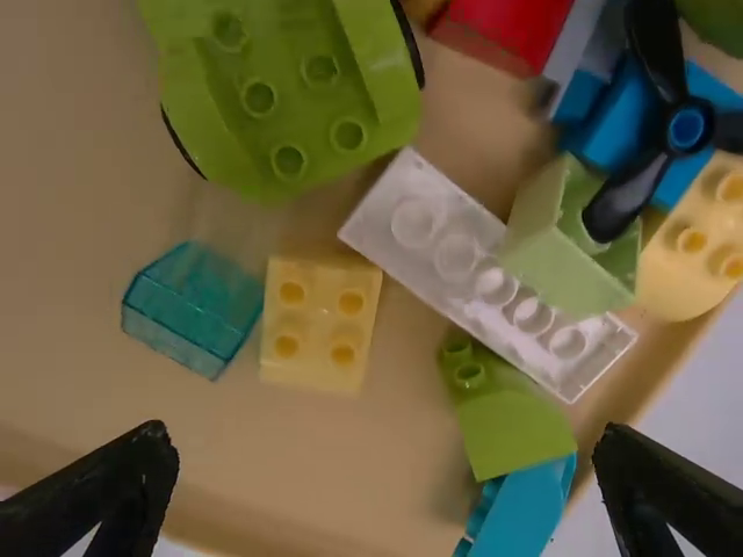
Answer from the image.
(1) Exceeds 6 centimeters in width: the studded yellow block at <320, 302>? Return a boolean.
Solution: False
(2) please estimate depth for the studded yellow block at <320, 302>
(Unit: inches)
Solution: It's 5.2 inches away.
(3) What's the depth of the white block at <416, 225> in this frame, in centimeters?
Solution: 12.9 centimeters.
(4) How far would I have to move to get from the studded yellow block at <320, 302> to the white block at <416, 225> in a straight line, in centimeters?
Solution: approx 3.5 centimeters
